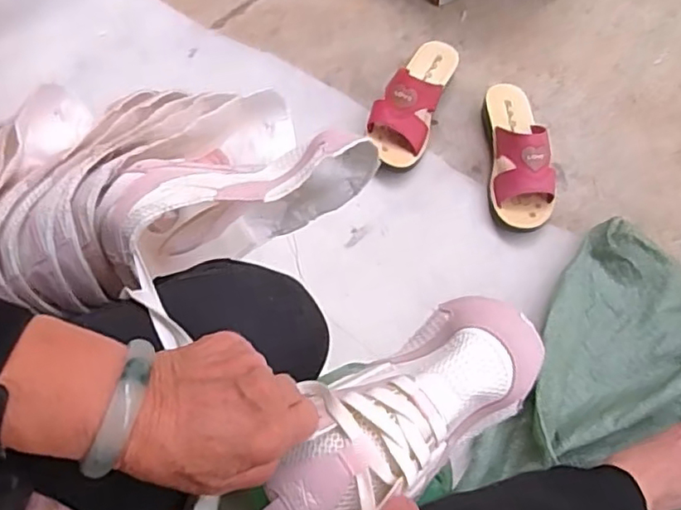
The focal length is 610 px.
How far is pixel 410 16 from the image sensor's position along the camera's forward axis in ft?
3.195

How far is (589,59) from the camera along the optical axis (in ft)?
3.117

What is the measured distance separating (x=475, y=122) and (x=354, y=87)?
0.186 metres

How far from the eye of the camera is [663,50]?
0.956 m

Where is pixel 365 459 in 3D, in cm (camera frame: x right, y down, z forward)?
(1.4, 11.6, 34.8)

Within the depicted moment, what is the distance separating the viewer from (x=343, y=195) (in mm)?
539

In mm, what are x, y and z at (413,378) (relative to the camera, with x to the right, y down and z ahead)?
(44, 75, 370)

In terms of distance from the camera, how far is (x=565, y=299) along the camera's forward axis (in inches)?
29.22

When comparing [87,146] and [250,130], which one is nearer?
[87,146]

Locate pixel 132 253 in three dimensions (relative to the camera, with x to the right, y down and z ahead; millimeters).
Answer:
(-146, -1, 432)

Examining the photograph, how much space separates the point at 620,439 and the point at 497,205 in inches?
12.47

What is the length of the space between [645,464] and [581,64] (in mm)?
603

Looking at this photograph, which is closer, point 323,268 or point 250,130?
point 250,130

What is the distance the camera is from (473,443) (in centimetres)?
69.0

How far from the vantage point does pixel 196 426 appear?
28.7 centimetres

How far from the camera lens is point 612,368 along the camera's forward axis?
73.2 cm

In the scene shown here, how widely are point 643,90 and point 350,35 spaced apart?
0.453 metres

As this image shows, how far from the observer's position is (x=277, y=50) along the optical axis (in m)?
0.948

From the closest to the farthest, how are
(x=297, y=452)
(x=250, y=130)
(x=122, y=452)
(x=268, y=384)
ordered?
(x=122, y=452) → (x=268, y=384) → (x=297, y=452) → (x=250, y=130)

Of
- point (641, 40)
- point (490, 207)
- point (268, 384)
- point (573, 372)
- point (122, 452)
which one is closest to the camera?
point (122, 452)

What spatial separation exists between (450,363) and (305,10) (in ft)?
2.492

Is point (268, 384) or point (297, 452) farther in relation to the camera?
point (297, 452)

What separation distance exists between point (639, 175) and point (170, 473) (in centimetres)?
79.6
